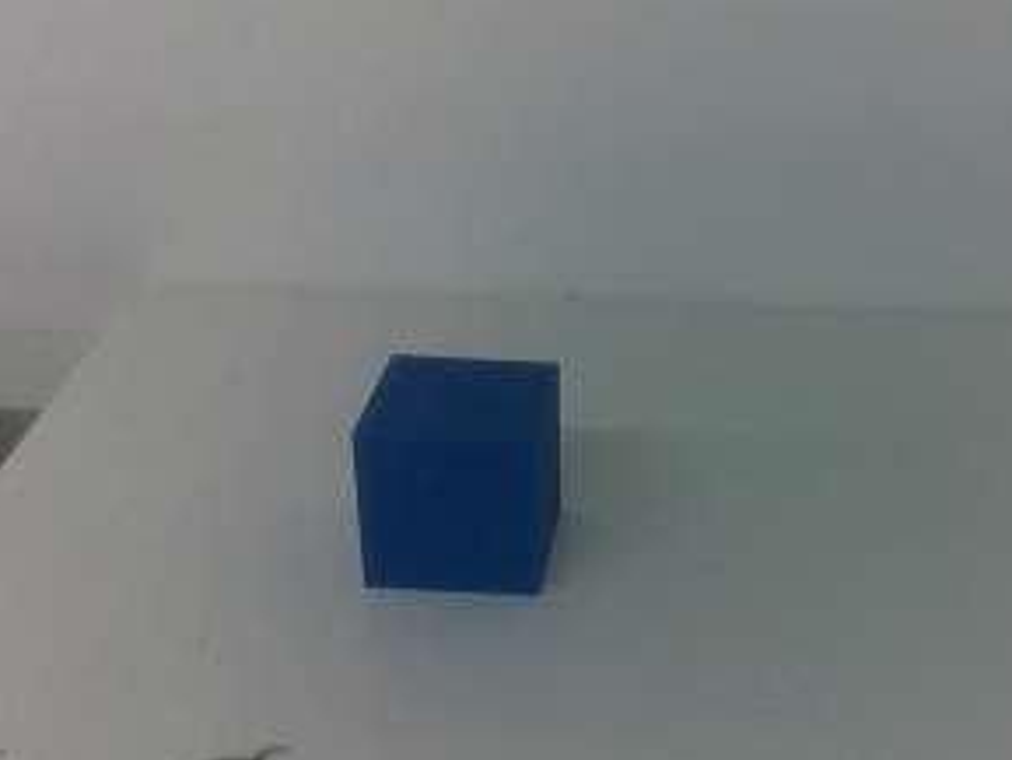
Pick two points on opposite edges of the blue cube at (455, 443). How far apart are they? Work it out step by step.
True size ≈ 7.0 cm
Edge pixels: (455, 358), (455, 590)
Size in pixels = 590 − 358 = 232 px
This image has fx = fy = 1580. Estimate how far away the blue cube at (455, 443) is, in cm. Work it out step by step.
Depth = focal length × true size / size in pixels = 1580 × 7.0 / 232 = 47.7 cm
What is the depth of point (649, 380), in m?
0.58
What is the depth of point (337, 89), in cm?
59.6
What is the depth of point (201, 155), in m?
0.61
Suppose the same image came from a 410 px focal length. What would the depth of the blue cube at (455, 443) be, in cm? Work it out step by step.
Depth = focal length × true size / size in pixels = 410 × 7.0 / 232 = 12.4 cm
